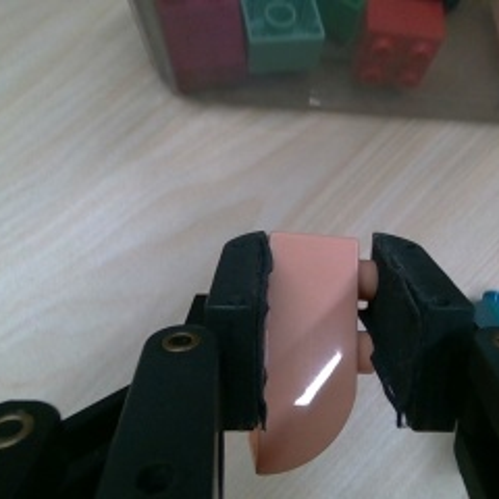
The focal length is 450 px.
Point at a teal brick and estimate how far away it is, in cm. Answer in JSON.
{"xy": [281, 21], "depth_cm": 15.3}
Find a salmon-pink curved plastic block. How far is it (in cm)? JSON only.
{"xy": [312, 277], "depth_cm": 10.4}
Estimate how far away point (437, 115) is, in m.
0.20
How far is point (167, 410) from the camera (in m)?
0.06
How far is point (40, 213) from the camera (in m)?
0.18
